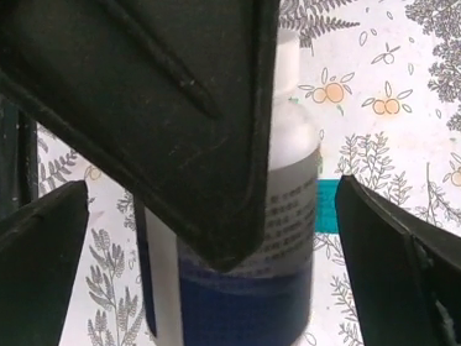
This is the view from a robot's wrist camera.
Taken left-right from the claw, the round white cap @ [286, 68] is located 17 millimeters to the right.
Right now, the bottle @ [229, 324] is 41 millimeters from the gripper tips.
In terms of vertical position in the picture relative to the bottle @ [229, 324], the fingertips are further up.
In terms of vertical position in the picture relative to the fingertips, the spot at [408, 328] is further down.
